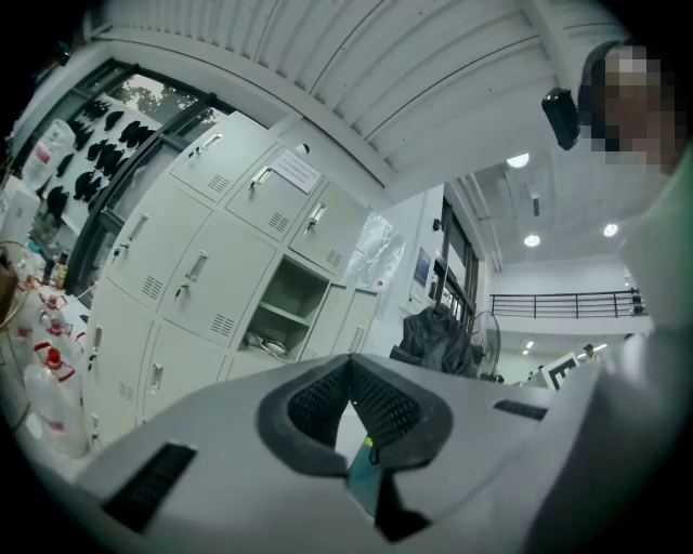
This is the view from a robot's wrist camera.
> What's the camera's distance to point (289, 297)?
1.025 meters.
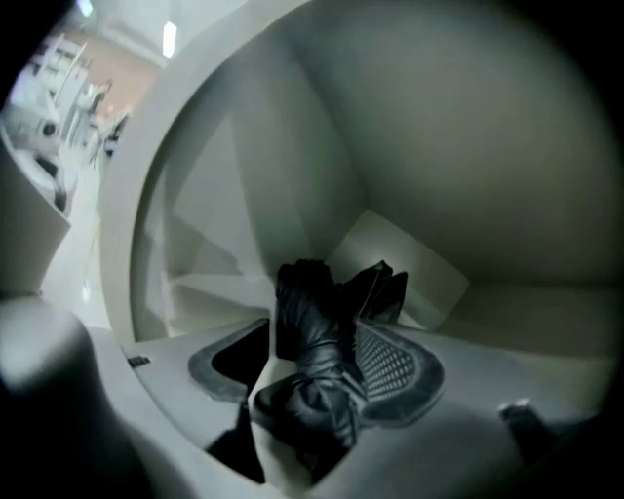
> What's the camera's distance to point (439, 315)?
0.244 meters.
